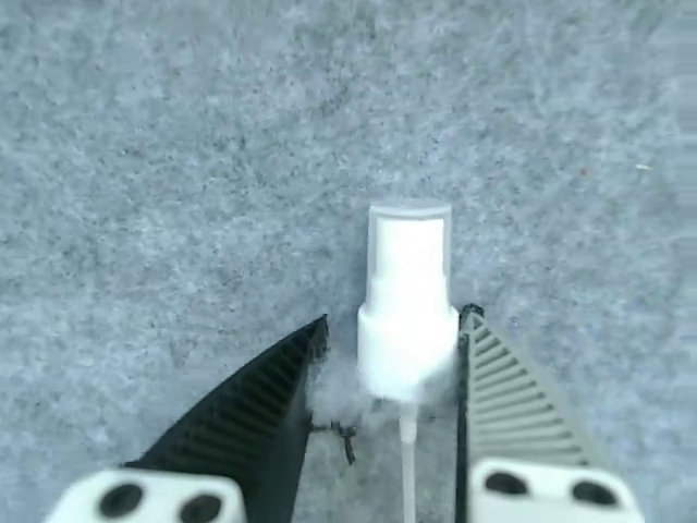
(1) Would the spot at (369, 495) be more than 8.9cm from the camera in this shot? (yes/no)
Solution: Yes.
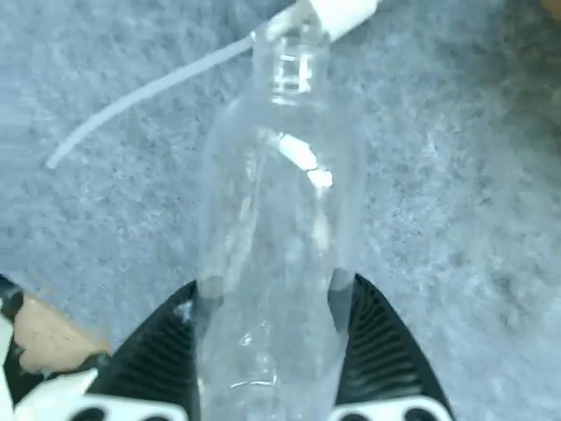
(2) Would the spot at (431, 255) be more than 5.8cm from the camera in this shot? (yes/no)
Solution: Yes.
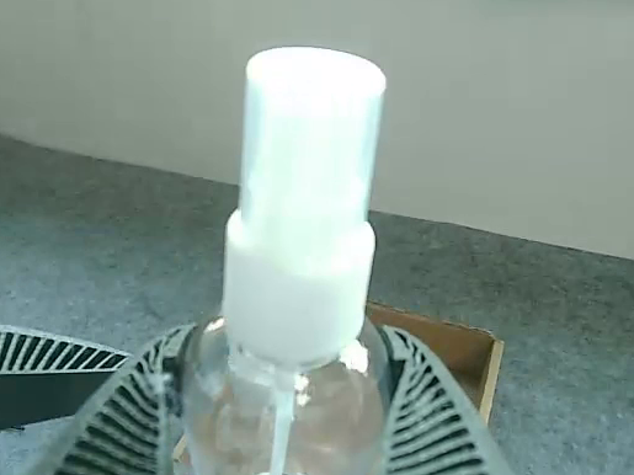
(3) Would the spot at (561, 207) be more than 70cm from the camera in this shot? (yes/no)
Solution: No.
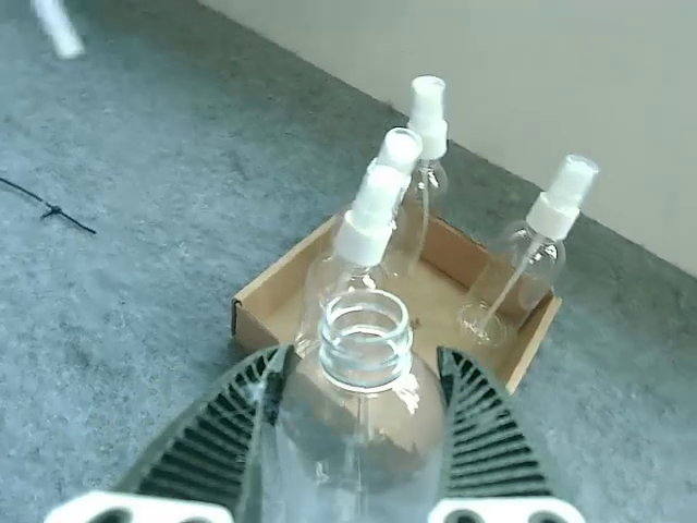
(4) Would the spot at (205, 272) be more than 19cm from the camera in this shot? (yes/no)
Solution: Yes.
